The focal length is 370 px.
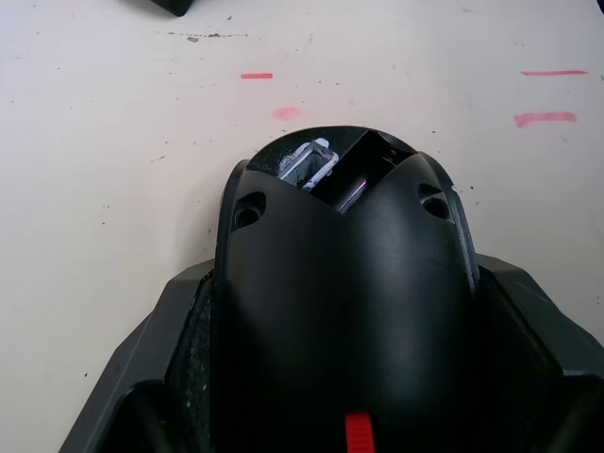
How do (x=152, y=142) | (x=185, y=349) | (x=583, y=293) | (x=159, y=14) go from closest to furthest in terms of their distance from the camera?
(x=185, y=349), (x=583, y=293), (x=152, y=142), (x=159, y=14)

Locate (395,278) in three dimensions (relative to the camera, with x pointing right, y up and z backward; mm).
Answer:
(19, -10, -75)

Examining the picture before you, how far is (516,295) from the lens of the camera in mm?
70

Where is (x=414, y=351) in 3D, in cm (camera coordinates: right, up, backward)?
(2.1, -2.4, -7.0)

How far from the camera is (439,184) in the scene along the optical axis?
9.1 centimetres

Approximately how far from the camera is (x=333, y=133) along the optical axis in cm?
10.3

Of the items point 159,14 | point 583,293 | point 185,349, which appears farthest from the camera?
point 159,14

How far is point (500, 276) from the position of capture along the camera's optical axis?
77 mm

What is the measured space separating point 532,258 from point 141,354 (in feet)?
0.336

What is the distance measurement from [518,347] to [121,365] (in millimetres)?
69

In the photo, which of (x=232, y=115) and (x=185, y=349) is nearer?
(x=185, y=349)

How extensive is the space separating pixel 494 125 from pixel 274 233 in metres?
0.088

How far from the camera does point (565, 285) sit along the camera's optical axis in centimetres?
10.0

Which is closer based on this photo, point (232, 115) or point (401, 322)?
point (401, 322)

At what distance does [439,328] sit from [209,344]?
46 mm

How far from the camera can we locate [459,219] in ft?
0.284

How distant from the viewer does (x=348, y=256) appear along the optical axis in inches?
3.06

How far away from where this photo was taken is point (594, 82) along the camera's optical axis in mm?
127

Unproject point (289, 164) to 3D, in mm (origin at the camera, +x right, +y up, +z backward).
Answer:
(-4, 17, -97)

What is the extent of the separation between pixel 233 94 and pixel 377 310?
0.095 meters

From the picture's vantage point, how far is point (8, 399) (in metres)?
0.092

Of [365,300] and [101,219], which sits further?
[101,219]

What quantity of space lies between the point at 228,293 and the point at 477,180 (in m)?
0.084
